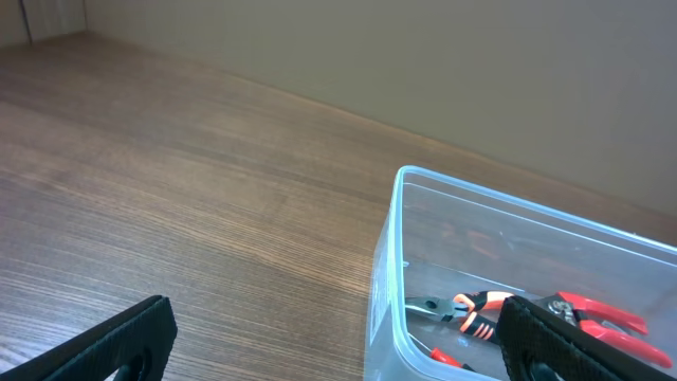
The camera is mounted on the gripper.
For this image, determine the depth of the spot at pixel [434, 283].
Approximately 33.9 cm.

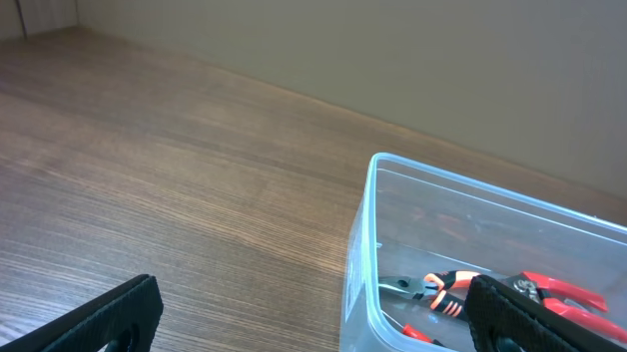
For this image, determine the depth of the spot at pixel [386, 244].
Approximately 35.2 cm.

